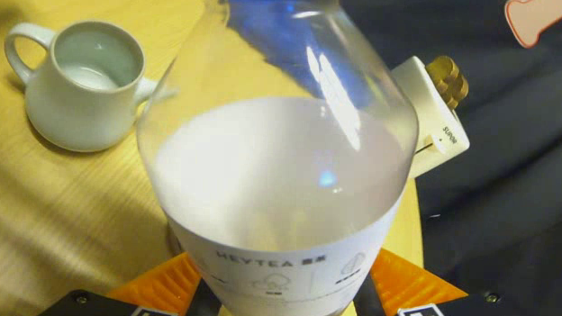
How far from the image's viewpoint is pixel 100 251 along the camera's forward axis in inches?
5.73

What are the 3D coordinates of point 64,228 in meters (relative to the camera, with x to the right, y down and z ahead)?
(-0.134, 0.056, 0.136)

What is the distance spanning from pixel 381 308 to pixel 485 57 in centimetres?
54.5

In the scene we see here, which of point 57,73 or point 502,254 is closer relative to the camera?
point 57,73

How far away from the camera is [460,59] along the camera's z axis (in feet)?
1.397

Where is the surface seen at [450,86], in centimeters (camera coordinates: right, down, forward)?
(24.5, -10.8, 34.8)

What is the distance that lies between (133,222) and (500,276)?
771 millimetres

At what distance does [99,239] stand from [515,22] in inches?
26.31

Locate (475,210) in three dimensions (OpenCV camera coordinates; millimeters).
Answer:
(442, 153, 539)

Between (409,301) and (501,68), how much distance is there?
1.839 feet

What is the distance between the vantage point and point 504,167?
519mm

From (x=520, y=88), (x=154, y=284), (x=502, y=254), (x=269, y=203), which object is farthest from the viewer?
(x=502, y=254)

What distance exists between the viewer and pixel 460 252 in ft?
1.798

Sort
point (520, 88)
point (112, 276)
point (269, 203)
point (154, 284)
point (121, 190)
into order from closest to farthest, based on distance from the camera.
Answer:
point (269, 203) → point (154, 284) → point (112, 276) → point (121, 190) → point (520, 88)

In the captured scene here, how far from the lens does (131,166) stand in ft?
0.613

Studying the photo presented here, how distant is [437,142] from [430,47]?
9.36 inches

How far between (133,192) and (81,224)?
0.157 ft

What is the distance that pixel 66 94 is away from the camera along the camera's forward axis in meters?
0.116

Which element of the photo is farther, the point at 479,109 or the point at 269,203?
the point at 479,109

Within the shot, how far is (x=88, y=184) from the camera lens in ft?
0.524

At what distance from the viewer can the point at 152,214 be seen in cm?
18.3

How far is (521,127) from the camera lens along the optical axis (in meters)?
0.468

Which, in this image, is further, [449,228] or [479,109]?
[449,228]
